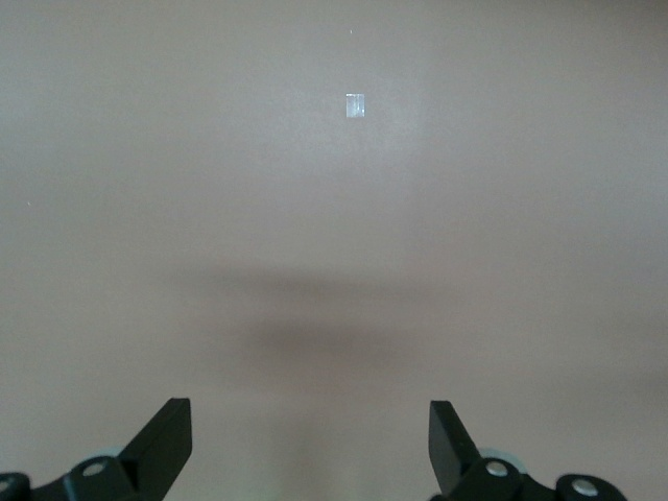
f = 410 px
(1) Given 1 m, is point (495,270) nearer the camera than that?
Solution: yes
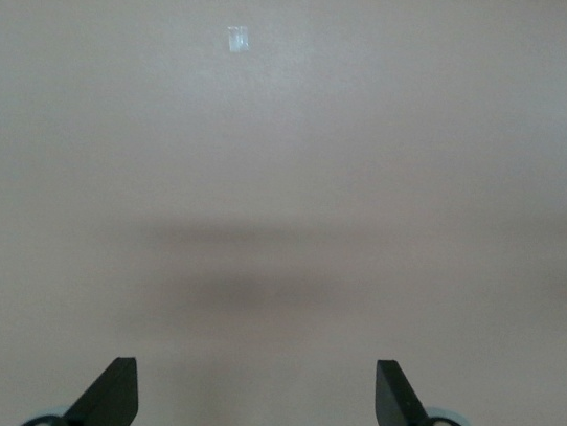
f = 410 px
(2) Given 0.4 m, is point (496,367) nearer the camera than that?
Solution: no
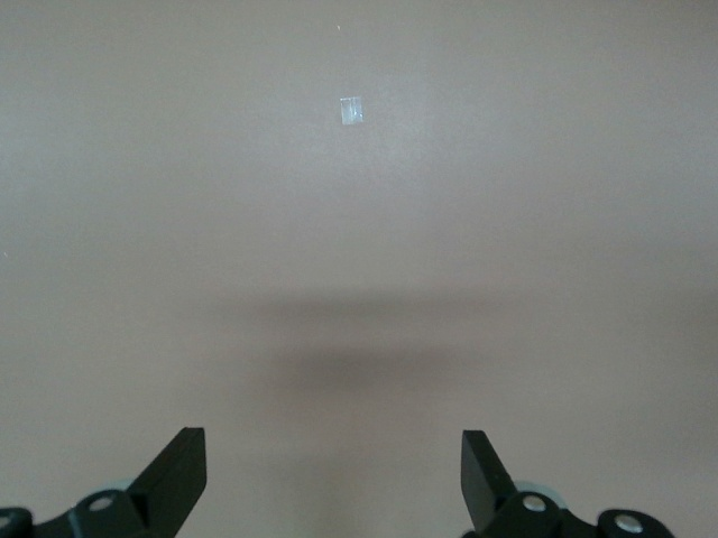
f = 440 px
(3) Given 1 m, is point (626,404) nearer the camera than that?
Solution: yes
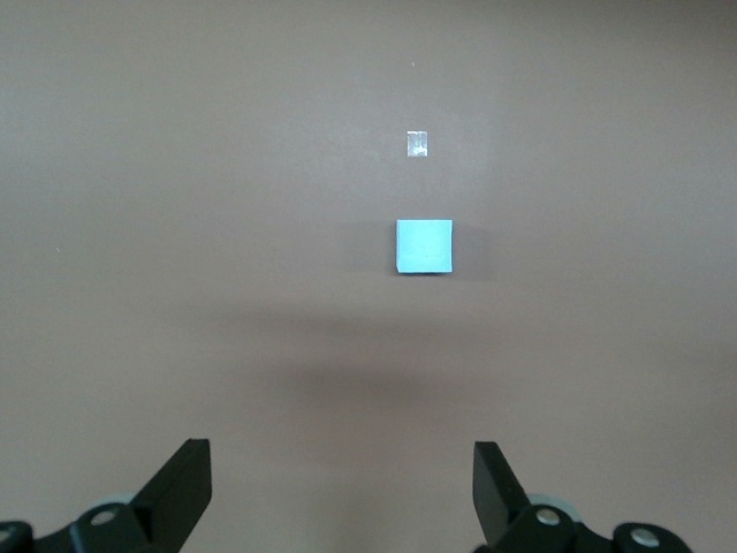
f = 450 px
(4) Given 1 m, is point (334,385) nearer the camera than that?
Solution: yes
